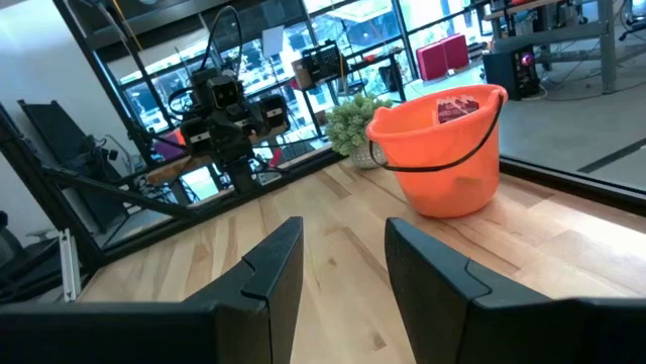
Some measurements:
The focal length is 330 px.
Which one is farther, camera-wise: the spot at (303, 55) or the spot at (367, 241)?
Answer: the spot at (303, 55)
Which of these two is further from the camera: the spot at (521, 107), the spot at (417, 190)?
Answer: the spot at (521, 107)
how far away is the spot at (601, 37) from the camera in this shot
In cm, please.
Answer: around 266.2 centimeters
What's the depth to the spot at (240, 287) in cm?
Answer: around 6.3 centimeters
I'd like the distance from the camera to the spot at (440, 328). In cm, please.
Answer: around 6.9 centimeters
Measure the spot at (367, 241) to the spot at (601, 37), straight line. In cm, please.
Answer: around 338.7 centimeters
